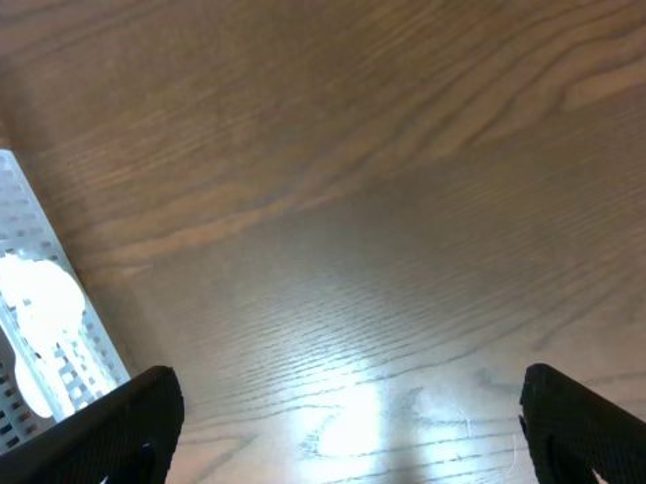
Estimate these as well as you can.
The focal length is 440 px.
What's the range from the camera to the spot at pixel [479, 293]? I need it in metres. Roughly 0.36 metres from the viewpoint.
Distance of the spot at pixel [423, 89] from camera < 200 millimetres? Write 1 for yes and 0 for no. 0
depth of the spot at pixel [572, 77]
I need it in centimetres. 32 centimetres.
